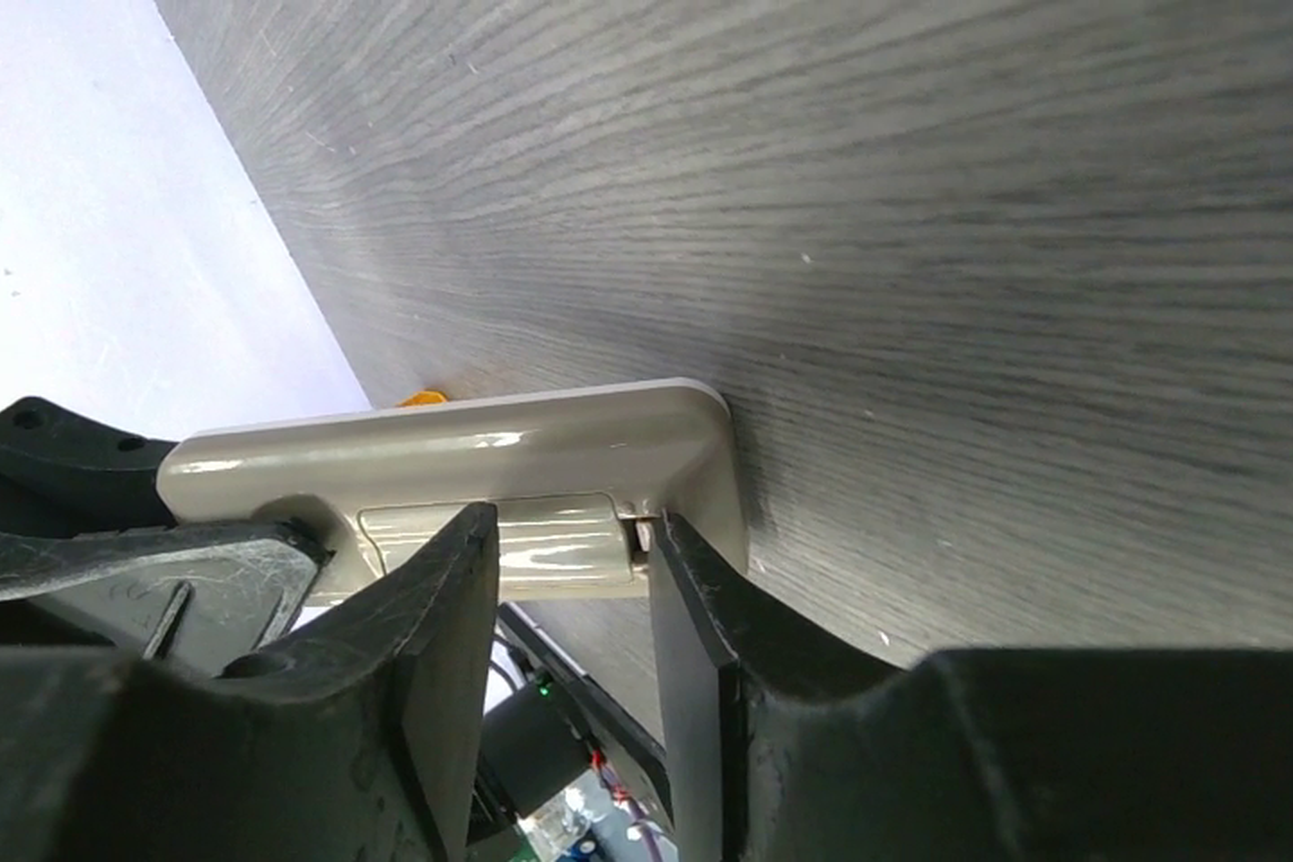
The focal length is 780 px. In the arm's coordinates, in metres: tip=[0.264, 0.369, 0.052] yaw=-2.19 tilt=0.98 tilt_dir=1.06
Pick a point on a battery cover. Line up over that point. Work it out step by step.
Battery cover: at (552, 545)
Where the gripper would land: (583, 515)
Offset right in the image ≈ -0.002 m
Offset up in the image ≈ -0.009 m
Image right, in the arm's axes = (cos(yaw), sin(yaw)) = (cos(-2.19), sin(-2.19)) = (-0.580, -0.814)
Image up, in the arm's axes = (-sin(yaw), cos(yaw)) = (0.814, -0.580)
Move = offset right × image right + offset up × image up = -0.002 × (-0.580, -0.814) + (-0.009) × (0.814, -0.580) = (-0.006, 0.007) m
New position = tip + move = (0.264, 0.369) + (-0.006, 0.007) = (0.258, 0.376) m
Distance to move = √((-0.006)² + 0.007²) = 0.009 m
Lined up to begin with (within 0.02 m)? 0.009 < 0.02, so yes
